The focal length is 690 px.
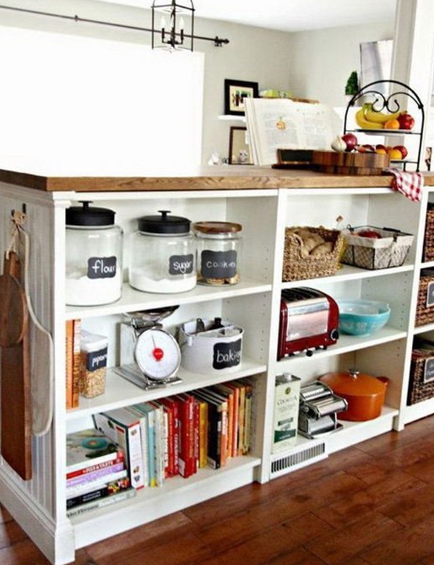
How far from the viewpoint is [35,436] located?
2.05 m

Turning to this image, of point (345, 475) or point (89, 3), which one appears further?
point (89, 3)

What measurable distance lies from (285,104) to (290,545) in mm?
1823

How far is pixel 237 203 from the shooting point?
8.15 ft

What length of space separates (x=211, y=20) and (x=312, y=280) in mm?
5367

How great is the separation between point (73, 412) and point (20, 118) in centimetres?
514

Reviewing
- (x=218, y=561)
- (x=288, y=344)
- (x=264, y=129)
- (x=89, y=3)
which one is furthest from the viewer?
(x=89, y=3)

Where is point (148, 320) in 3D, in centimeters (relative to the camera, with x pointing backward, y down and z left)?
(-230, 13, 23)

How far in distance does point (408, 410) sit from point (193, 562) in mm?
1424

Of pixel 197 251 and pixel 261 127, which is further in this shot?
pixel 261 127

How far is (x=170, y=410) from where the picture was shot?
227 centimetres

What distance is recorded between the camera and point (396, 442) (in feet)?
9.62

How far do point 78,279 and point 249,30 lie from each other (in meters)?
6.15

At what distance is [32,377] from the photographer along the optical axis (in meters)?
2.01

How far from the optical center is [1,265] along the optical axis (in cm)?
220

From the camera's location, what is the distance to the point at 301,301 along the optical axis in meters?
2.52

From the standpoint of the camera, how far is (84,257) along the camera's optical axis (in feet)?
6.79

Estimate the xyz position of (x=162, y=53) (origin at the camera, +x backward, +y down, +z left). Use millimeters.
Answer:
(-7099, -2365, 563)

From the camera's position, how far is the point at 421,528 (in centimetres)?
229

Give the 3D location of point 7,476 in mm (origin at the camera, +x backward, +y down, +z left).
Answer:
(-2283, 642, 694)

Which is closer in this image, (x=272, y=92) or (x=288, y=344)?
(x=288, y=344)

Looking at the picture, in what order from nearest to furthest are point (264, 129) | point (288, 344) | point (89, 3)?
point (288, 344) → point (264, 129) → point (89, 3)

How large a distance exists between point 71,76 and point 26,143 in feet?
2.58
